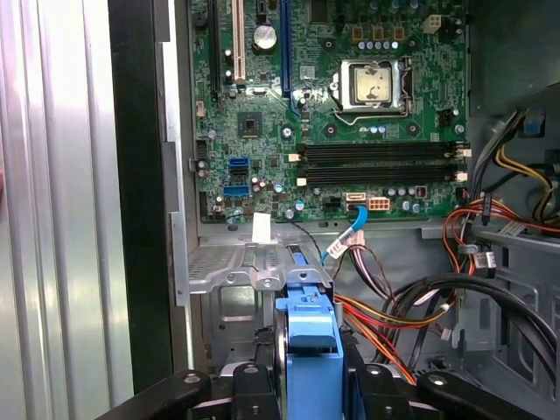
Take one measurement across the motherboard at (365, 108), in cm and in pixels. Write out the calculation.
Real size ≈ 24.4 cm
Opposite edges: (195, 112), (466, 106)
Size in pixels = √((466 - 195)² + (112 - 106)²) = 271 px
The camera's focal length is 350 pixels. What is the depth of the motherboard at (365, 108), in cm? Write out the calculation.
Distance from the camera = focal length · real size / size in pixels = 350 · 24.4 / 271 = 31.5 cm
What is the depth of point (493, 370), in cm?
28.9
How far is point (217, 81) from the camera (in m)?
0.296
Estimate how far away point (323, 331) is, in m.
0.129
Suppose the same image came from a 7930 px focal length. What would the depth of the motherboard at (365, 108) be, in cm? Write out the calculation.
Distance from the camera = focal length · real size / size in pixels = 7930 · 24.4 / 271 = 714.0 cm
